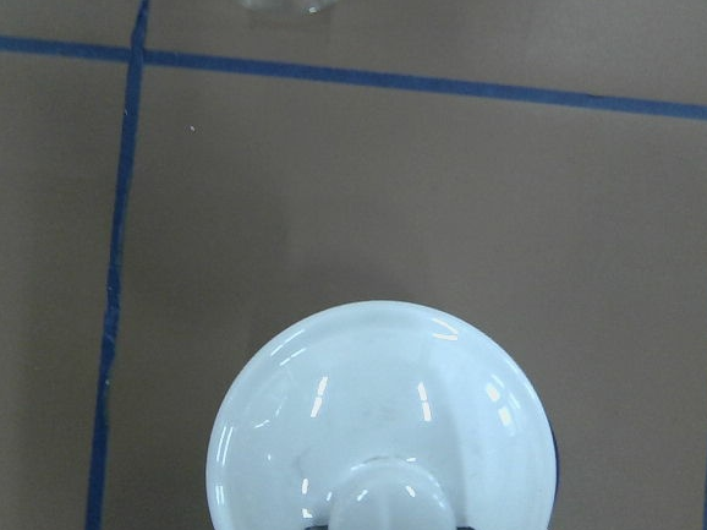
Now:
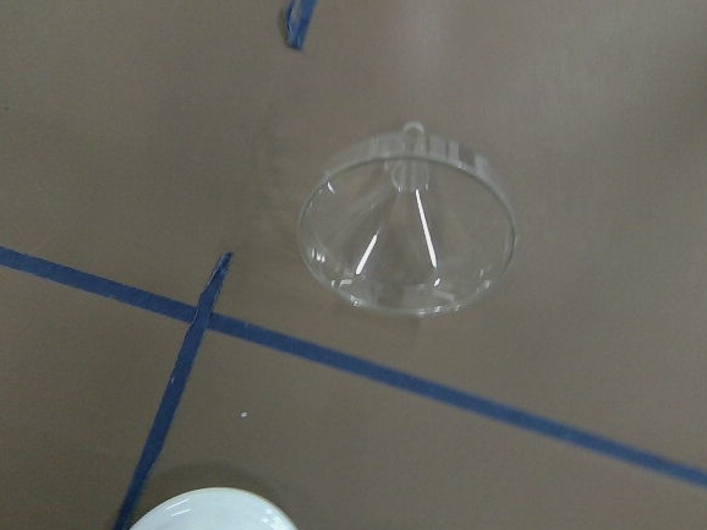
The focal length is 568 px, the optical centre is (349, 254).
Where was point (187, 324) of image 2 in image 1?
[126, 64]
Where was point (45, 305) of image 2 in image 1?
[7, 73]
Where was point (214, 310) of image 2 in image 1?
[146, 47]
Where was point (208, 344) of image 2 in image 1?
[148, 77]
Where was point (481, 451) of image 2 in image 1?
[408, 120]
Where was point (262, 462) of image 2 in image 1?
[217, 163]
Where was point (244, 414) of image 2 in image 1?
[193, 128]
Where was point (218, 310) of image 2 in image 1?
[149, 46]
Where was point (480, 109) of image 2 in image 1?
out of view
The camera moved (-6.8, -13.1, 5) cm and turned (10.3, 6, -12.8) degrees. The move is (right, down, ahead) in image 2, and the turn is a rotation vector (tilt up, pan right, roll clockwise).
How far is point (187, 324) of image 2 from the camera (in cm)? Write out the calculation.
Match in image 1: (126, 64)
Lens distortion: small
Without the rotation = (126, 64) rotated by (-10.3, -6, 12.8) degrees = (105, 116)
Disparity in y = 116 - 324 = -208 px
Pixels from centre = 116 - 254 = -138 px
Depth = (focal length * move down - pixels from centre * move ahead) / disparity = (568 * (-13.1) - (-138) * 5) / (-208) = (-7440.8 - (-690)) / (-208) = -6750.8 / (-208) = 32.5 cm
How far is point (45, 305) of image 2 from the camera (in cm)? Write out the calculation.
Match in image 1: (7, 73)
Lens distortion: small
Without the rotation = (7, 73) rotated by (-10.3, -6, 12.8) degrees = (-19, 94)
Disparity in y = 94 - 305 = -211 px
Pixels from centre = 94 - 254 = -160 px
Depth = (focal length * move down - pixels from centre * move ahead) / disparity = (568 * (-13.1) - (-160) * 5) / (-211) = (-7440.8 - (-800)) / (-211) = -6640.8 / (-211) = 31.5 cm
